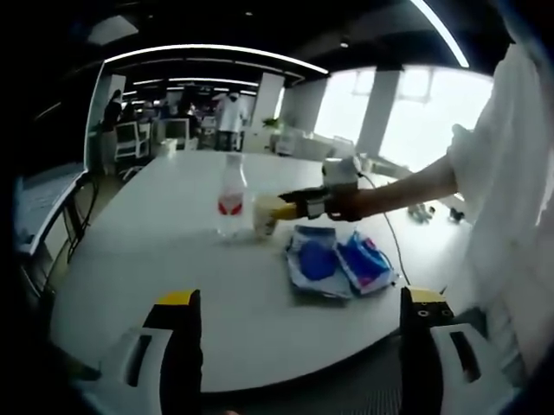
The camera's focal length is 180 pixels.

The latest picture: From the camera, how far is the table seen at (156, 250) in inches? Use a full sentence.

From the lens, the table seen at (156, 250) is about 10.8 inches away.

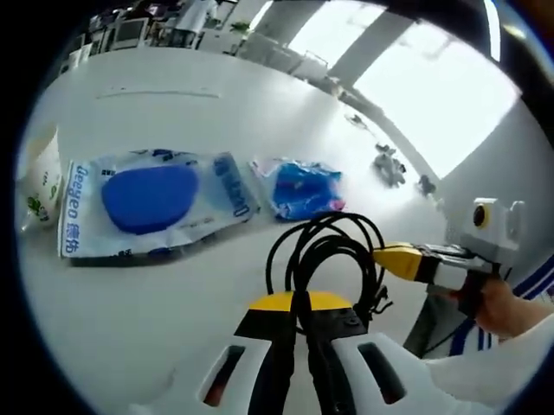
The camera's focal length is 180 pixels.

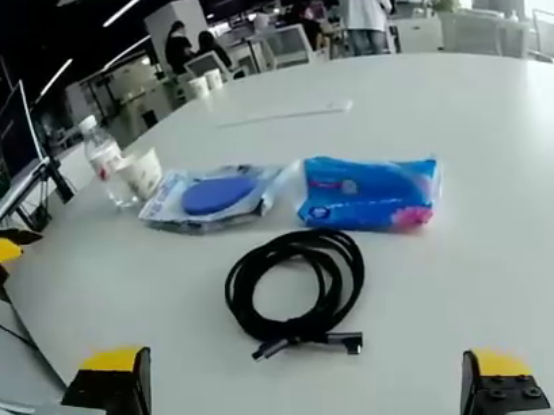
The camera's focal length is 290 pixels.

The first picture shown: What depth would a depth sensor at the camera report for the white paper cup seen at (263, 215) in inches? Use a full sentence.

Relative to the camera, the white paper cup seen at (263, 215) sits at a depth of 14.3 inches.

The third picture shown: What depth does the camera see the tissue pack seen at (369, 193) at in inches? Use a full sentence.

The distance from the camera to the tissue pack seen at (369, 193) is 10.6 inches.

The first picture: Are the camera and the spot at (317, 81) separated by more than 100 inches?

yes

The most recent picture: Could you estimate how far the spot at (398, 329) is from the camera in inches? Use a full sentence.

The spot at (398, 329) is at a depth of 6.6 inches.

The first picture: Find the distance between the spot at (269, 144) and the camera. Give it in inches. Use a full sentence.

The z-distance from the camera to the spot at (269, 144) is 127.9 inches.

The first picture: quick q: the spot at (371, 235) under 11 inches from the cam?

no

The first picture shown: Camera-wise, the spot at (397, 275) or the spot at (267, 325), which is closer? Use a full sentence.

The nearer to the camera, of the spot at (397, 275) and the spot at (267, 325), is the spot at (267, 325).

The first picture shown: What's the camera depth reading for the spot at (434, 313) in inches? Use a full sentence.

The spot at (434, 313) lies at roughly 2.6 inches from the camera.

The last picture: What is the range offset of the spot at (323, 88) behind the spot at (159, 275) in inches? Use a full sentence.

Compared with the spot at (159, 275), the spot at (323, 88) is farther from the lens by 14.4 inches.

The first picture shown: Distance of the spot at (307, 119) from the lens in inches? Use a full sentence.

The camera sees the spot at (307, 119) at a depth of 179.9 inches.

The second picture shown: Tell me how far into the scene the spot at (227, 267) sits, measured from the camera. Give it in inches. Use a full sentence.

The distance from the camera to the spot at (227, 267) is 6.1 inches.

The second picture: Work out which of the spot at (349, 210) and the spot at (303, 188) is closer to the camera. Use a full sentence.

Between the spot at (303, 188) and the spot at (349, 210), the nearer to the camera turns out to be the spot at (303, 188).

